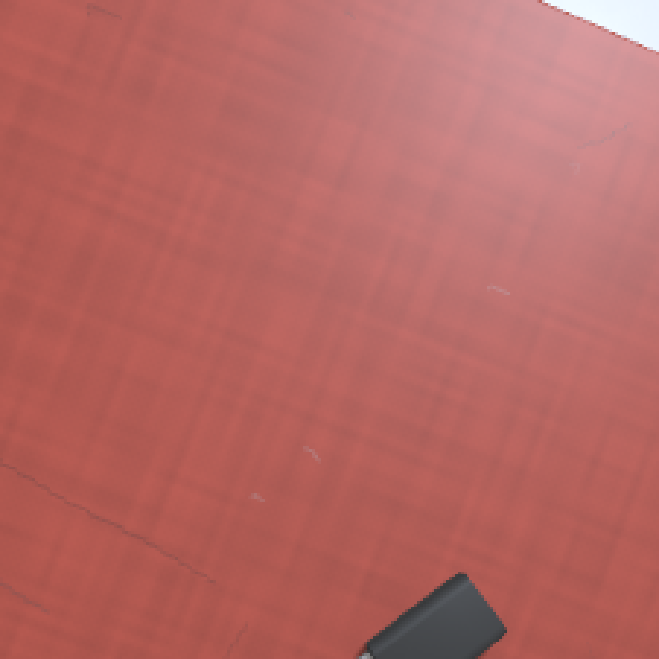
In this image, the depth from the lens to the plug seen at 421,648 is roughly 162 mm.
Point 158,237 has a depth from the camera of 190 mm.
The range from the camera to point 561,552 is 178 mm.
